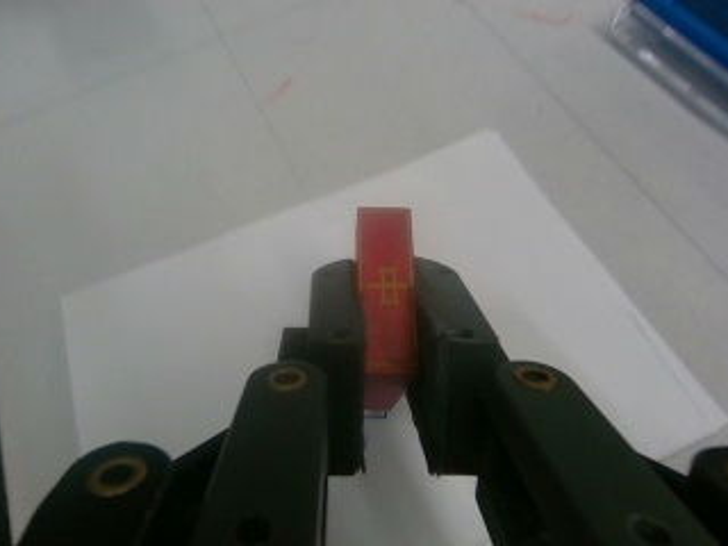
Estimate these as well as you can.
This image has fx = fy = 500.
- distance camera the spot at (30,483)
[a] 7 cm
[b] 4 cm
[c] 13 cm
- [c] 13 cm
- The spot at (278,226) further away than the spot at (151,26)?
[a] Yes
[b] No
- [b] No
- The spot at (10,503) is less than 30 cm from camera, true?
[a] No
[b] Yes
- [b] Yes
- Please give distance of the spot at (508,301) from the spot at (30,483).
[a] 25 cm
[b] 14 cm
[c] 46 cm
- [b] 14 cm
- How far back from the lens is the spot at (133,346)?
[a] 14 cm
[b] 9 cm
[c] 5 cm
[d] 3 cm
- [a] 14 cm
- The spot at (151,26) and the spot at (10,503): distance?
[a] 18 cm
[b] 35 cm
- [a] 18 cm
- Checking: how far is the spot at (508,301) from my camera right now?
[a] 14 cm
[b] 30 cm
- [a] 14 cm
